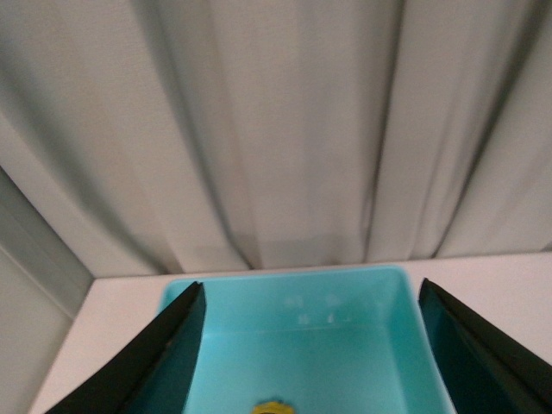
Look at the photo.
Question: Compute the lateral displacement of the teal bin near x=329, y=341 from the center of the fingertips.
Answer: Right by 2.0 inches

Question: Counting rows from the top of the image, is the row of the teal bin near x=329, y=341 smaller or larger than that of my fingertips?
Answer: Larger

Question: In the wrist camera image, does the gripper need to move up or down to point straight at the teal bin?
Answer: Down

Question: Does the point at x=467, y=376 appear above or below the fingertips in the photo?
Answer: Below

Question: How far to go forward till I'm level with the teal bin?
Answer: 7.2 inches

